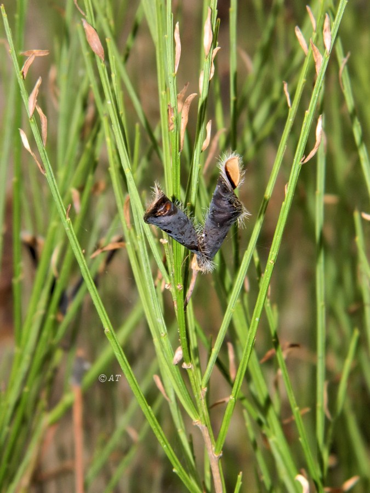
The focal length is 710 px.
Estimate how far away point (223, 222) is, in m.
0.177
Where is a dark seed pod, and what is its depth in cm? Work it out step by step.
Pixel: (221, 211)
Edge pixels: (205, 269), (237, 156)
Size in pixels = sqrt((237 - 205)^2 + (269 - 156)^2) = 117 px
Physical size: about 2.8 cm
Distance from the camera = focal length * physical size / size in pixels = 710 * 2.8 / 117 = 17.0 cm
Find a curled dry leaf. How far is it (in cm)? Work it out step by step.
Pixel: (185, 118)
Edge pixels: (180, 149), (190, 94)
Size in pixels = sqrt((190 - 180)^2 + (149 - 94)^2) = 56 px
Physical size: about 1.5 cm
Distance from the camera = focal length * physical size / size in pixels = 710 * 1.5 / 56 = 19.0 cm
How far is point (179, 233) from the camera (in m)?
0.177
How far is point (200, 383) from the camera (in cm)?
19.6
